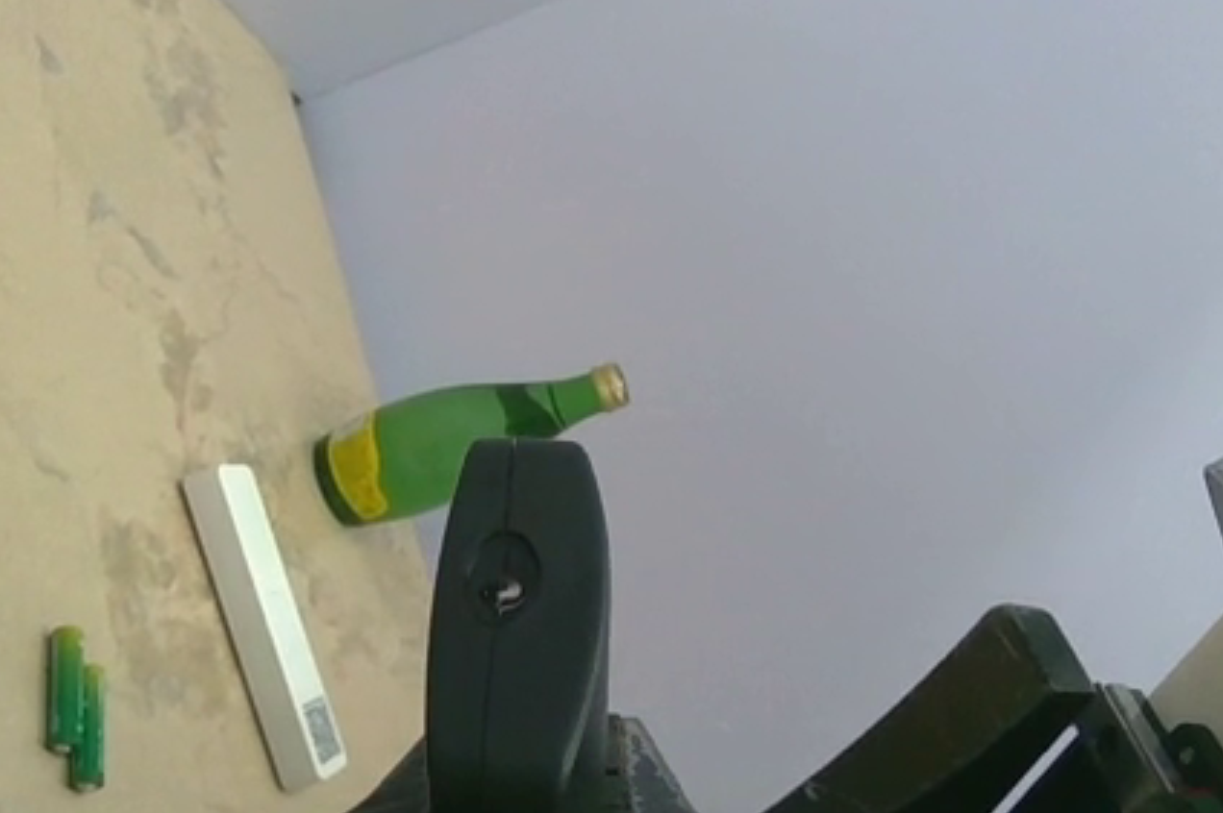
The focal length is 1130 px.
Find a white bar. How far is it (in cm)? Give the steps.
Pixel: (246, 566)
Edge pixels: (213, 470), (317, 782)
Apparent span = sqrt((317 - 213)^2 + (782 - 470)^2) = 329 px
Actual span: about 14.5 cm
Depth = focal length * actual span / apparent span = 1130 * 14.5 / 329 = 49.8 cm
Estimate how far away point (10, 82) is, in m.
0.47
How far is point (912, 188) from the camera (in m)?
0.81
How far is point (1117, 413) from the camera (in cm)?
77.2
